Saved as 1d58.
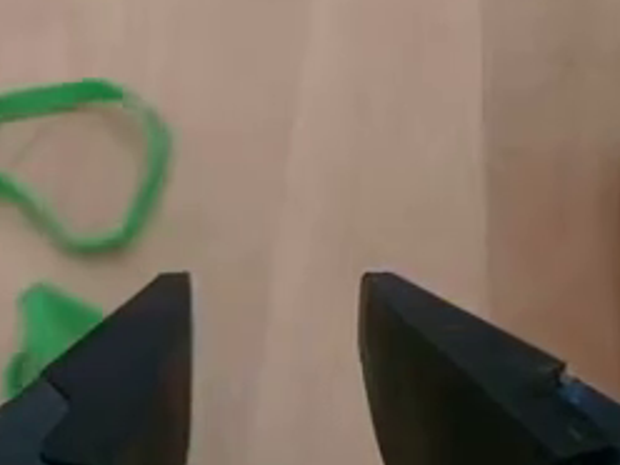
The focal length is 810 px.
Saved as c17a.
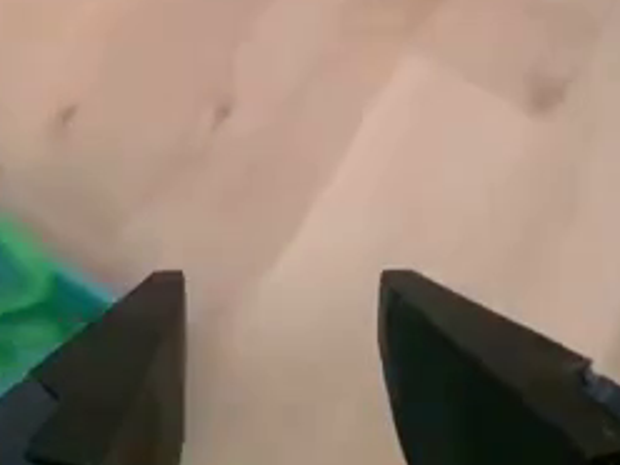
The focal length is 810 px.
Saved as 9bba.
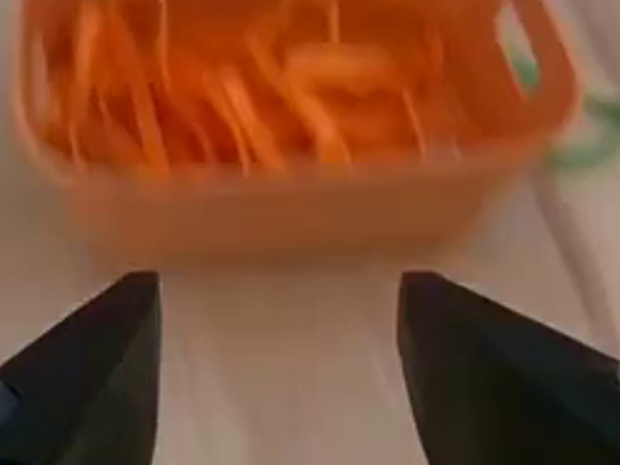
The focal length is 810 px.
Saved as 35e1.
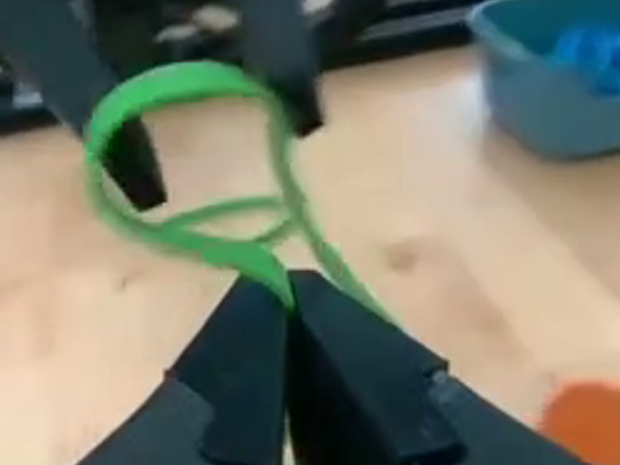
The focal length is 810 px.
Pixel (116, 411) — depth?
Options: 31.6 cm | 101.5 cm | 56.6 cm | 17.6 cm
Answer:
31.6 cm
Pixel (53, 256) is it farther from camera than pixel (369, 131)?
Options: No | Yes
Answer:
No
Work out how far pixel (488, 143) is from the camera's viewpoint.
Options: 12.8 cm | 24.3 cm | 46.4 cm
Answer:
46.4 cm
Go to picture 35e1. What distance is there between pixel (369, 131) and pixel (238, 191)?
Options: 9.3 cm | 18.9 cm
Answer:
9.3 cm
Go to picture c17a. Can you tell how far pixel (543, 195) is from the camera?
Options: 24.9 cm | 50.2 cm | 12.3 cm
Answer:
24.9 cm
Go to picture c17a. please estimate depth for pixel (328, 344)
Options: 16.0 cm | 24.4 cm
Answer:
24.4 cm
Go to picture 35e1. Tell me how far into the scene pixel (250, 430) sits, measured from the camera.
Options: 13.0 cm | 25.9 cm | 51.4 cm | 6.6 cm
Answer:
6.6 cm
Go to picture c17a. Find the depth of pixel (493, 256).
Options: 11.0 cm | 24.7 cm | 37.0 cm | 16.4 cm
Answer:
24.7 cm
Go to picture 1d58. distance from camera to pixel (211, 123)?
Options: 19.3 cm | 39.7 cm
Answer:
19.3 cm
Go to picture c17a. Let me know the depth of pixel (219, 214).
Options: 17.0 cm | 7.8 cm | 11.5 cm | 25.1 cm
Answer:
25.1 cm
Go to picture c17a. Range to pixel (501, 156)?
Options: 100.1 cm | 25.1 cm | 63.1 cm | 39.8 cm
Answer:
25.1 cm
